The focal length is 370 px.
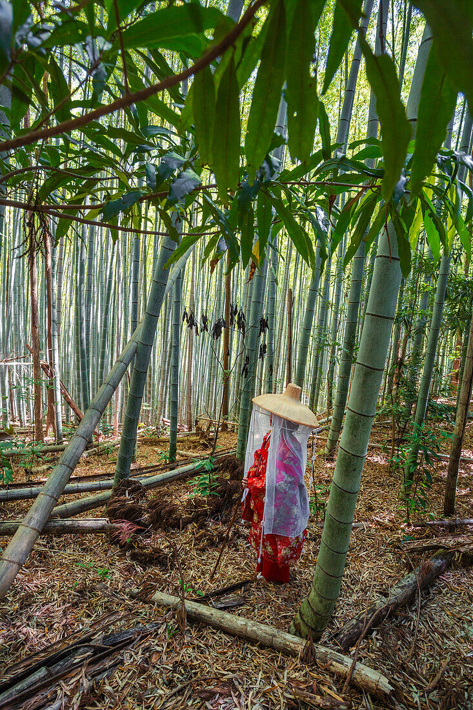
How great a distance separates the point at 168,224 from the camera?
663mm

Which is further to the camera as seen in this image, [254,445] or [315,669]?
[254,445]

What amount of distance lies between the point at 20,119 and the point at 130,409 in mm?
1631

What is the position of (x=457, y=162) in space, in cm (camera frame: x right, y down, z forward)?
(43, -37, 71)

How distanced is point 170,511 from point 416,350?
242 cm

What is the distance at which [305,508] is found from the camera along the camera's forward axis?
1.74 meters

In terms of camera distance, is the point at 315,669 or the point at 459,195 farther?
the point at 315,669

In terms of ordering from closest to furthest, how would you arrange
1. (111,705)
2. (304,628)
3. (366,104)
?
1. (111,705)
2. (304,628)
3. (366,104)

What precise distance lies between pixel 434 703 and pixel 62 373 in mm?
5155

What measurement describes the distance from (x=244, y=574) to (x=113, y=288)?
4.21m

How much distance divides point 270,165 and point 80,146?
39 cm

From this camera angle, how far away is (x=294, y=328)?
6.69 metres

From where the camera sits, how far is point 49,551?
179 centimetres

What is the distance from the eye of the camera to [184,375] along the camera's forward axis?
6.17 meters

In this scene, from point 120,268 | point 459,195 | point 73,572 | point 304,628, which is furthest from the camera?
point 120,268

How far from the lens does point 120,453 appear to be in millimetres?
2189

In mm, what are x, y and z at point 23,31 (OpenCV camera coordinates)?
(-226, -343, 387)

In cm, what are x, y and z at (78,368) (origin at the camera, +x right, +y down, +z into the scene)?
(-220, 18, 507)

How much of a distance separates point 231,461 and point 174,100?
8.17 feet

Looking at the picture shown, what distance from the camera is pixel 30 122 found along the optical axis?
3076mm

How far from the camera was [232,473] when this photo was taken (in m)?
2.65

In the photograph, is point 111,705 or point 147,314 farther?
point 147,314

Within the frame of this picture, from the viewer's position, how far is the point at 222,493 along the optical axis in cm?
239
